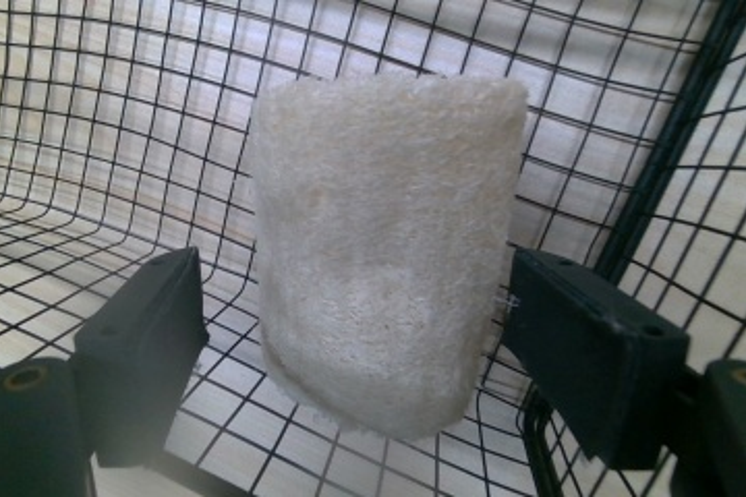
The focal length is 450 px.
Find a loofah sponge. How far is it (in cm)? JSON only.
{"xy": [384, 158], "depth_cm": 8.3}
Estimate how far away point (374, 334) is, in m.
0.094
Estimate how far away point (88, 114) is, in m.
0.179
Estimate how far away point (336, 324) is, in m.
0.089
